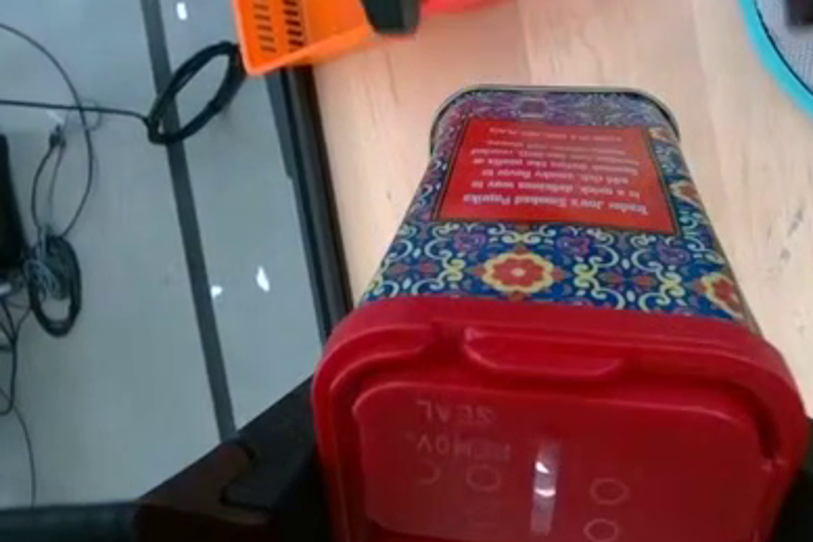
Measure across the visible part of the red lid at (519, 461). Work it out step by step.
Real size: about 4.5 cm
Edge pixels: (324, 461), (799, 461)
Size in pixels = 799 - 324 = 475 px
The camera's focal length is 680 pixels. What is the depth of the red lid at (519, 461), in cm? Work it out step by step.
Depth = focal length * real size / size in pixels = 680 * 4.5 / 475 = 6.4 cm
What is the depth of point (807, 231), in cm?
33.4
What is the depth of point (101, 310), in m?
1.976
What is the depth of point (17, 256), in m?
2.134
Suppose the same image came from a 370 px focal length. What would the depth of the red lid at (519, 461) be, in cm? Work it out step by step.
Depth = focal length * real size / size in pixels = 370 * 4.5 / 475 = 3.5 cm
